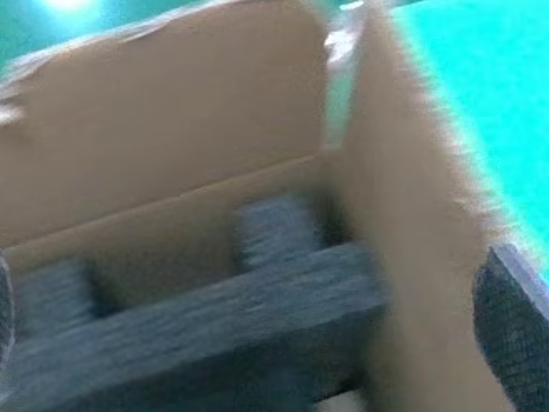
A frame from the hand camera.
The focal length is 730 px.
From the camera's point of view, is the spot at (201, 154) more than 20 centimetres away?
Yes.

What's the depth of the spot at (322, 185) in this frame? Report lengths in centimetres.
35.3

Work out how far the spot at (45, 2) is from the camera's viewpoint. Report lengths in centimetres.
50.5

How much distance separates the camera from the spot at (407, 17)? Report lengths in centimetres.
50.6

